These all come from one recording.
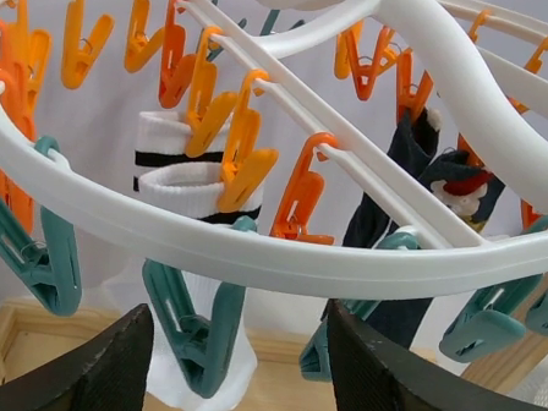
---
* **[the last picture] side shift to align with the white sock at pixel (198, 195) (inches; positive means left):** 0.9
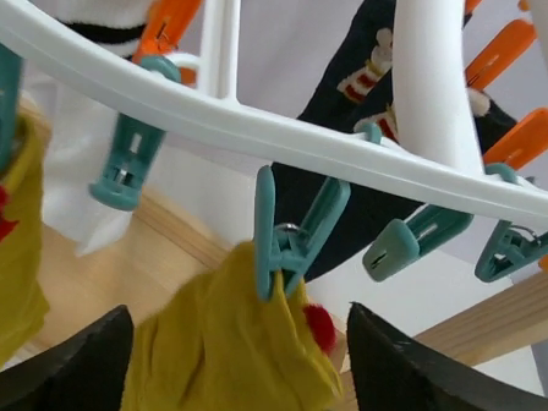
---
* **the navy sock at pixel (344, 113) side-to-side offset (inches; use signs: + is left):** -3.0
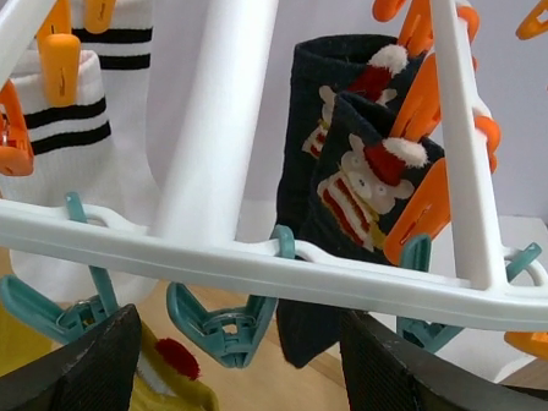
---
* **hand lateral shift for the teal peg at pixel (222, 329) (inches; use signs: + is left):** 0.2
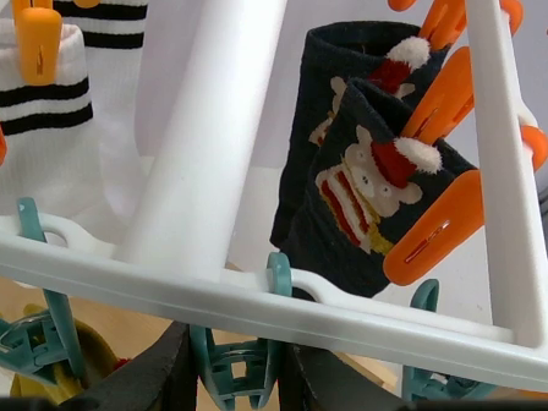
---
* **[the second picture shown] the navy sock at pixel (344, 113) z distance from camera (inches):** 13.6
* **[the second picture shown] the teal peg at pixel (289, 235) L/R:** right
